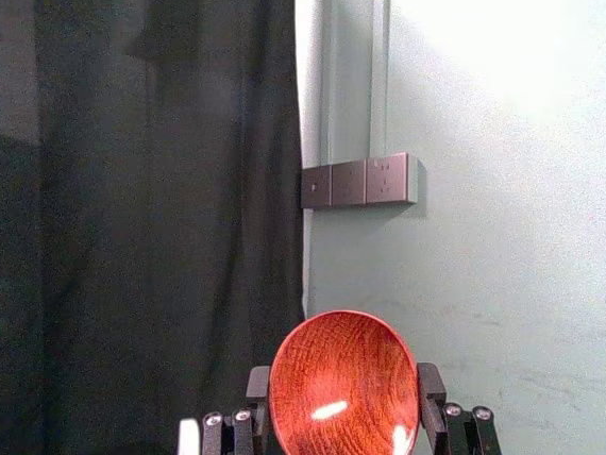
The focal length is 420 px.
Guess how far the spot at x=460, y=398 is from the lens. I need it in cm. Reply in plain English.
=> Along the camera's viewing axis, the spot at x=460, y=398 is 68.4 centimetres out.
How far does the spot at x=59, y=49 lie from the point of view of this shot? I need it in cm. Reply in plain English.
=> The distance between the lens and the spot at x=59, y=49 is 69.5 centimetres.
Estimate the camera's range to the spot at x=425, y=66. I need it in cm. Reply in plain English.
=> Along the camera's viewing axis, the spot at x=425, y=66 is 75.1 centimetres out.
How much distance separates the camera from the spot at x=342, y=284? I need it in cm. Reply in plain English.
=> The distance between the lens and the spot at x=342, y=284 is 86.7 centimetres.
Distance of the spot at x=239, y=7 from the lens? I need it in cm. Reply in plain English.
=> The spot at x=239, y=7 lies at roughly 86.6 centimetres from the camera.
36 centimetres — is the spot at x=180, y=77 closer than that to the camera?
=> No
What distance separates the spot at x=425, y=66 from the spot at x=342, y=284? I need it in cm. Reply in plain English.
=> Measured in 3D, the distance from the spot at x=425, y=66 to the spot at x=342, y=284 is 45.0 centimetres.
